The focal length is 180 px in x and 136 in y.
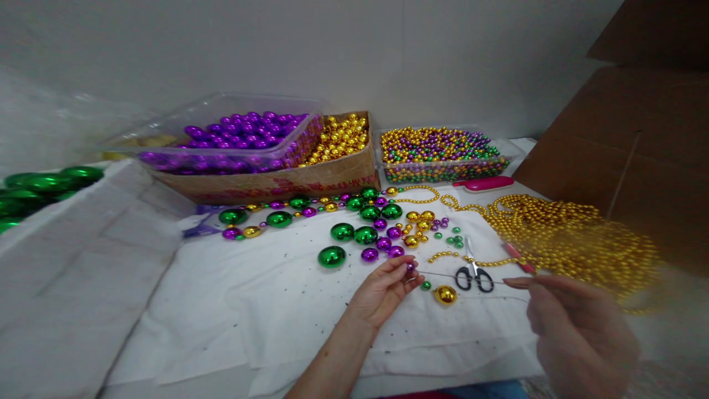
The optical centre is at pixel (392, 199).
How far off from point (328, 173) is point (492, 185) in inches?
19.75

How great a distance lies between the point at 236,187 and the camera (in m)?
0.45

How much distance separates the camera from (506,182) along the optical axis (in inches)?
22.69

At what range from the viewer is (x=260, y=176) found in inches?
16.00

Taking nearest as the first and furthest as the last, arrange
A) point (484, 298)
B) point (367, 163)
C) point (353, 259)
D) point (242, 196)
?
1. point (484, 298)
2. point (353, 259)
3. point (367, 163)
4. point (242, 196)

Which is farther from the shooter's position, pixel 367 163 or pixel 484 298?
pixel 367 163

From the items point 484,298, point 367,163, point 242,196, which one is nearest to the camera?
point 484,298

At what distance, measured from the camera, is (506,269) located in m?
0.37

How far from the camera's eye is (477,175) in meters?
0.60

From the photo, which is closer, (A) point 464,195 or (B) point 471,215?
(B) point 471,215

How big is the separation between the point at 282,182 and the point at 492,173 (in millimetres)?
621

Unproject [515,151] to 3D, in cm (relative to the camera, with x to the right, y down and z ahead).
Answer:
(38.0, -19.7, 54.8)

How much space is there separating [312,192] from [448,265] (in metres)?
0.43

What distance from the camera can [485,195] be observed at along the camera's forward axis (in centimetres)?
54.5

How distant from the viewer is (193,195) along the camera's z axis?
1.640ft

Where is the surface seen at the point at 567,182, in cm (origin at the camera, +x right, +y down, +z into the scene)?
(45.8, -6.0, 46.3)

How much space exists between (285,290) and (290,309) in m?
0.05

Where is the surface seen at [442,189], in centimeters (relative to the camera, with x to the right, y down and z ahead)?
(16.6, -4.4, 58.7)

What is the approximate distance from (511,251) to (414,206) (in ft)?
0.87

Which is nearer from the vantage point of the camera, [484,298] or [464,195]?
[484,298]

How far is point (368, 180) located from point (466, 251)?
34.8 cm

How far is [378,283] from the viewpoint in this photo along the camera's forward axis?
0.26 m

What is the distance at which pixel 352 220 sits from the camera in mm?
487
